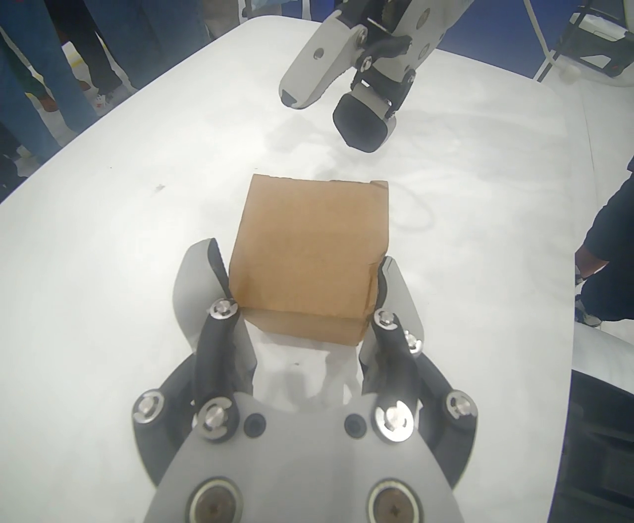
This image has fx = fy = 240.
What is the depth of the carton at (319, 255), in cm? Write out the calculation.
Real size ≈ 7.5 cm
Edge pixels: (235, 240), (378, 266)
Apparent size = √((378 - 235)² + (266 - 240)²) = 145 px
Distance from the camera = focal length · real size / apparent size = 240 · 7.5 / 145 = 12.4 cm
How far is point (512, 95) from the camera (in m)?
0.331
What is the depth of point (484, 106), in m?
0.316
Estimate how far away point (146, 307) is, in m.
0.198
